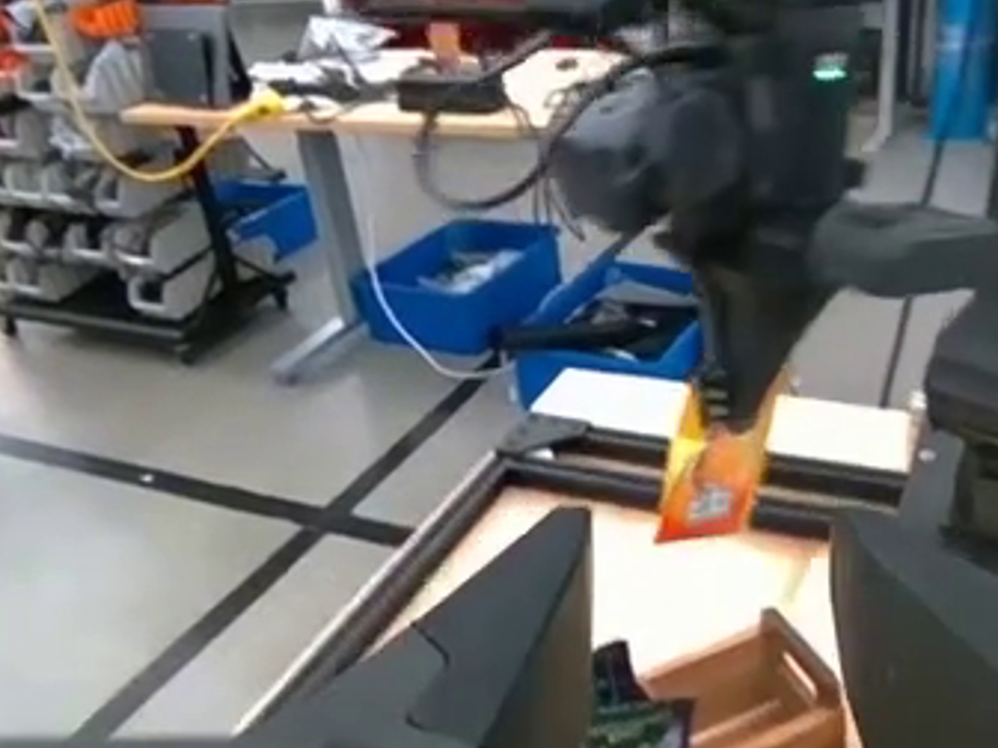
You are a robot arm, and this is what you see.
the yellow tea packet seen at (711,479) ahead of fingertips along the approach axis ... 26 cm.
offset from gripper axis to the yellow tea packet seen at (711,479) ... Right: 2 cm and down: 11 cm.
